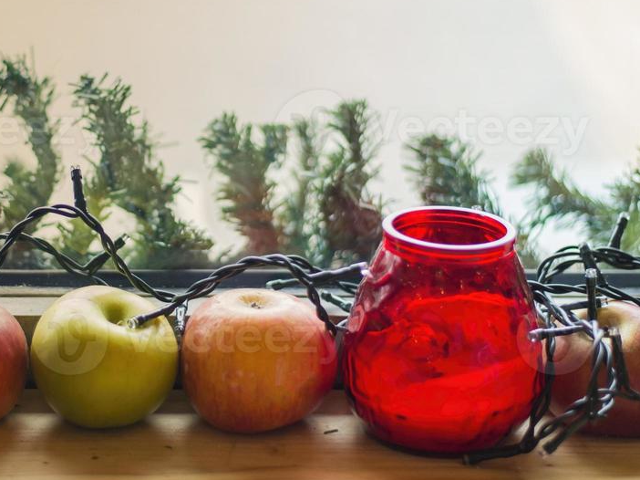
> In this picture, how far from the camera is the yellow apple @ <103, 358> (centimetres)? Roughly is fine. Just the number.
75
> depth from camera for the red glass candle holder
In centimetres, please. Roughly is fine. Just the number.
73
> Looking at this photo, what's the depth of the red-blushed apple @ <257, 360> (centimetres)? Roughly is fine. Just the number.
76
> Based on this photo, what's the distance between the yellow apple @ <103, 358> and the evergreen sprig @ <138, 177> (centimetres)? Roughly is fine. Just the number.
13
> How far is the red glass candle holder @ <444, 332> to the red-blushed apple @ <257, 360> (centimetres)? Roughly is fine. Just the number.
9
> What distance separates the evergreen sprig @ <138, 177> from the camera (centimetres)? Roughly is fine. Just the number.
85
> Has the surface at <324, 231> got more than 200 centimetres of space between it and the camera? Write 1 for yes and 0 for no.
0
